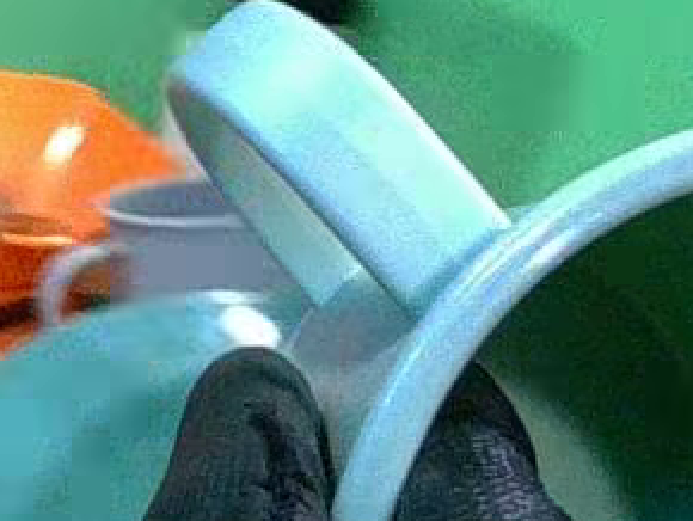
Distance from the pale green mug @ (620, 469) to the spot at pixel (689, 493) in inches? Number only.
0.4

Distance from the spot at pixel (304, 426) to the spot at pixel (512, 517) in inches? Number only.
0.7

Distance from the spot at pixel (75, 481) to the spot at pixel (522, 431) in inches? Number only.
6.8

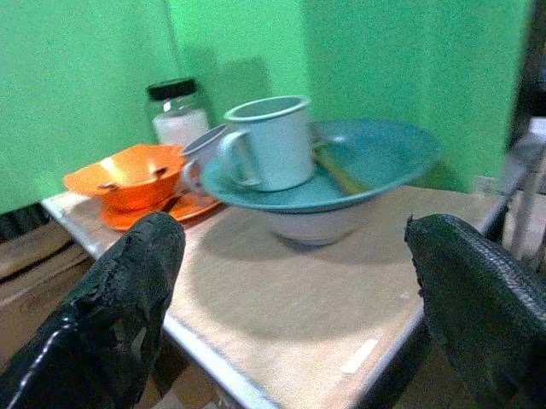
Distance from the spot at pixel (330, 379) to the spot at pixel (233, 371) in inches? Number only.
2.5

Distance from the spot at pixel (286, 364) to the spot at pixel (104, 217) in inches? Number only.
13.6

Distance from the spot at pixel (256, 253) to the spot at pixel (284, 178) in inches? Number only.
3.3

